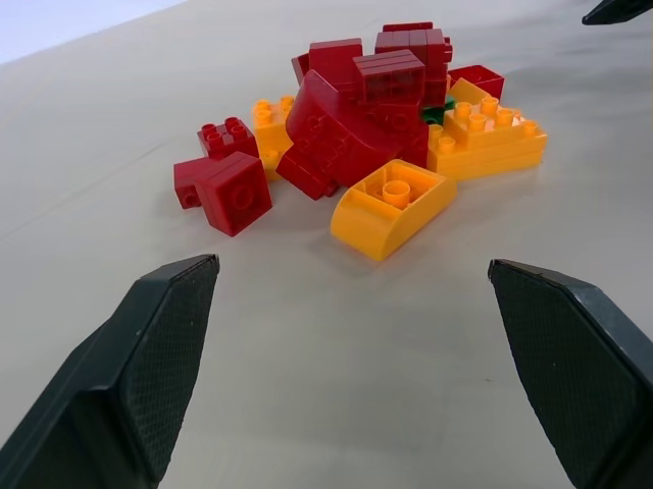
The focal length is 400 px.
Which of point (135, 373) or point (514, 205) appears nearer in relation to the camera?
point (135, 373)

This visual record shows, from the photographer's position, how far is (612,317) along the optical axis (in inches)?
2.62

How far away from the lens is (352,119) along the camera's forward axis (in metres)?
0.19

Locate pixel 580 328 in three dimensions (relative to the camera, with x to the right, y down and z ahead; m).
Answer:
(0.043, 0.014, 0.067)

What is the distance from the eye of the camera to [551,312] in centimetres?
7.5

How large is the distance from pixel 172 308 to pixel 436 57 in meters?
0.18

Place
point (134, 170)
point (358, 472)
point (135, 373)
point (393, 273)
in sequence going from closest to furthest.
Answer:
point (135, 373) < point (358, 472) < point (393, 273) < point (134, 170)

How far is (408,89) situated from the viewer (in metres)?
0.19

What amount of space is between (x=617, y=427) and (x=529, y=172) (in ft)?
0.61

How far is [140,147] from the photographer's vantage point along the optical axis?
29.9 centimetres

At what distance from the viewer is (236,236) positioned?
0.676 ft

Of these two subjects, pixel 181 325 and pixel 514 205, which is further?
pixel 514 205

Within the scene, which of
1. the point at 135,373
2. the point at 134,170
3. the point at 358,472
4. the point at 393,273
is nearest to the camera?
the point at 135,373

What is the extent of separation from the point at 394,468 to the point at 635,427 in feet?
0.23

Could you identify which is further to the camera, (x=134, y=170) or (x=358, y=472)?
(x=134, y=170)

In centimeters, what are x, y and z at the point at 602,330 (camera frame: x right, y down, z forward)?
(4.4, 1.3, 6.3)

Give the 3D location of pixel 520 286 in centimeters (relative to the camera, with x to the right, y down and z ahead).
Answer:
(4.3, 0.9, 8.8)

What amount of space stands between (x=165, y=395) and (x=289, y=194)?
170mm

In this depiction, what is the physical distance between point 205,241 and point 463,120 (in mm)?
147

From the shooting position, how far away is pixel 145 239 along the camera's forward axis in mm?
216

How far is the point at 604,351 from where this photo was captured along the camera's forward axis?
0.06m

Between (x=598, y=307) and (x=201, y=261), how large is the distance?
79 millimetres

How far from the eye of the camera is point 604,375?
64mm
